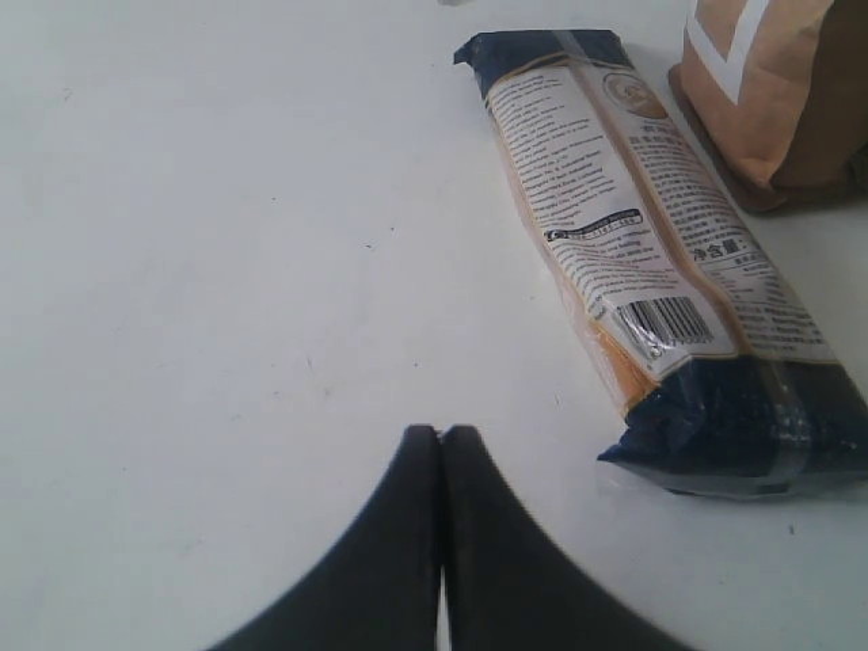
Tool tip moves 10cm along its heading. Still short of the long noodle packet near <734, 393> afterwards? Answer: no
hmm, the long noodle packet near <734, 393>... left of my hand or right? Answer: right
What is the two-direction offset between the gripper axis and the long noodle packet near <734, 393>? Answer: right: 9.3cm; down: 3.0cm
